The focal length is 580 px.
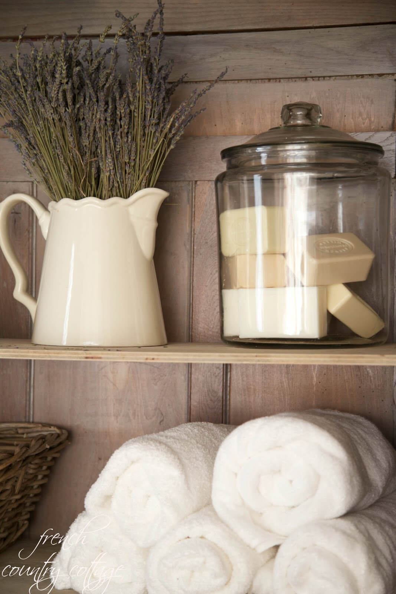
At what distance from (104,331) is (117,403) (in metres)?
0.24

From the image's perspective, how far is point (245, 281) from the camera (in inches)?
31.7

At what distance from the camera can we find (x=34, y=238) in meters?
1.03

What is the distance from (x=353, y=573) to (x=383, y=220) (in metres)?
0.50

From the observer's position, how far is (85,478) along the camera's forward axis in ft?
3.26

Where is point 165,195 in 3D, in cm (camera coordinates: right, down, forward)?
(-5, -15, 84)

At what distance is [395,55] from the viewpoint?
964mm

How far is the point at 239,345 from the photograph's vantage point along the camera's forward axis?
2.67 feet

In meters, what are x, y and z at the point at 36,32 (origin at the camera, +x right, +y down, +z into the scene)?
(-0.29, -0.48, 1.04)

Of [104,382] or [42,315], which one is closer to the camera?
[42,315]

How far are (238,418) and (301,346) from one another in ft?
0.86

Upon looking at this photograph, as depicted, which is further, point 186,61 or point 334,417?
point 186,61

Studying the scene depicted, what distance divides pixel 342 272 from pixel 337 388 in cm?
26

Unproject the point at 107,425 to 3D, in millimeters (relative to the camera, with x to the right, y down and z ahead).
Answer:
(-156, 222, 994)

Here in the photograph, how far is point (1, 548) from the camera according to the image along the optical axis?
884 millimetres

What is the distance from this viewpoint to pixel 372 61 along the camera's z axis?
0.97 meters

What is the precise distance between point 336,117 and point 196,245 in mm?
323

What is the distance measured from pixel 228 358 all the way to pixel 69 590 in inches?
15.0

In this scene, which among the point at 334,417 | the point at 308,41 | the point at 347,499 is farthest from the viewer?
the point at 308,41

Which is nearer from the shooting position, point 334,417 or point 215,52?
point 334,417

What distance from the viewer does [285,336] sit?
76 cm

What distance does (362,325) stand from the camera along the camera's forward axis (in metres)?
0.79

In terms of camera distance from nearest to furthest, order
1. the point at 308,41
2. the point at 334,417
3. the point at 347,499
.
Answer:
the point at 347,499 → the point at 334,417 → the point at 308,41
